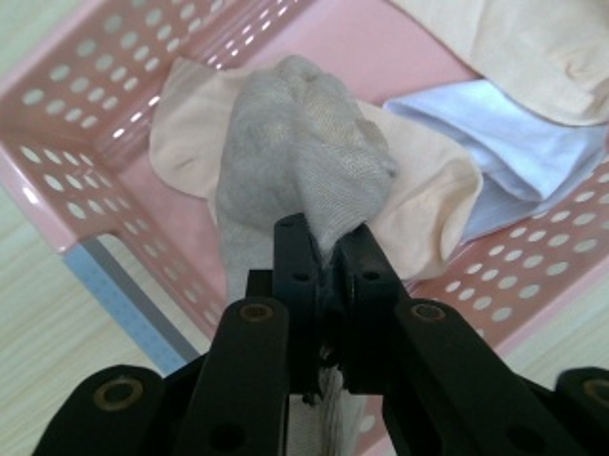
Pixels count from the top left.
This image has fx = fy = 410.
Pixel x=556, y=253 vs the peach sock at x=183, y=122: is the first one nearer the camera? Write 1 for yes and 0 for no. 1
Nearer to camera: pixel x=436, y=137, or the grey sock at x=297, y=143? the grey sock at x=297, y=143
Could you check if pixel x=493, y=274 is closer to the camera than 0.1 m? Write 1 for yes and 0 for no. 0
